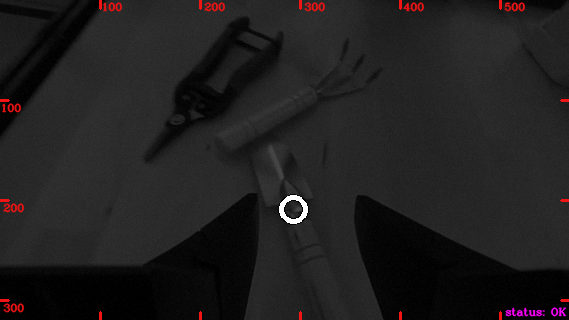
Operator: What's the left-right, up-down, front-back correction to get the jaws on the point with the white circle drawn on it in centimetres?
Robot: In gripper coordinates, the offset from the fingertips to the point with the white circle drawn on it is 0.3 cm left, 4.0 cm down and 6.7 cm forward.
